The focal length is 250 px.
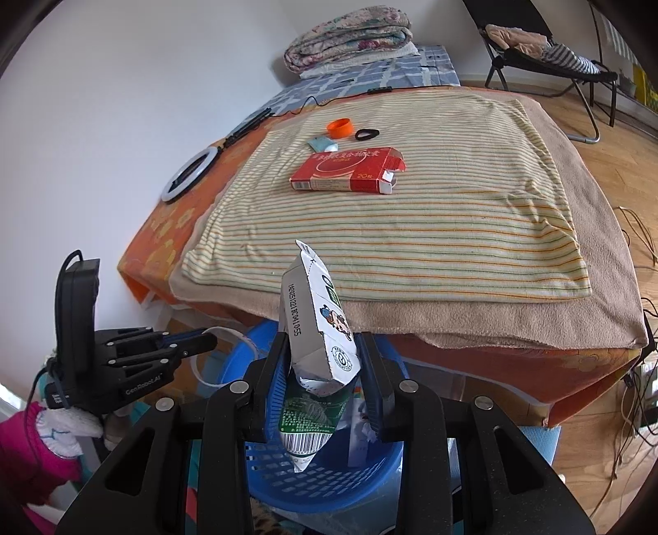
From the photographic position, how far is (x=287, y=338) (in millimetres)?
113

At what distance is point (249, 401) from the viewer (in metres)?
0.074

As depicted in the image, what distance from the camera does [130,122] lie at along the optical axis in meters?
0.595

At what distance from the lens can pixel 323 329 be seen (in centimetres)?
10.8

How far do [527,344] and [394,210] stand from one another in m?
0.191

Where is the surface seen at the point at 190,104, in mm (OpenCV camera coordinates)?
(-573, -723, 793)

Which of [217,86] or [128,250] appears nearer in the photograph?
[128,250]

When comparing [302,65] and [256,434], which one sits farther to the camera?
[302,65]

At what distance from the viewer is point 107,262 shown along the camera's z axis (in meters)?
0.630

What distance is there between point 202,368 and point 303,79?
1.602m

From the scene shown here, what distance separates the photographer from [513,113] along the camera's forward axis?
29.0 centimetres

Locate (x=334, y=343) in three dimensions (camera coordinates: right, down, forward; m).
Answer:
(0.004, 0.030, 0.104)

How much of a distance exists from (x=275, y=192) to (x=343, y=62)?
121.5 cm

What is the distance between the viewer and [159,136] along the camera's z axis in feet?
2.358

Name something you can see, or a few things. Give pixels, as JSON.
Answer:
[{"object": "folding chair", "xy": [521, 60]}]

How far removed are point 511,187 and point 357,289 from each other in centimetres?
21.9

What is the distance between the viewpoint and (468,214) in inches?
8.82

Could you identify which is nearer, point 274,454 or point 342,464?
point 274,454
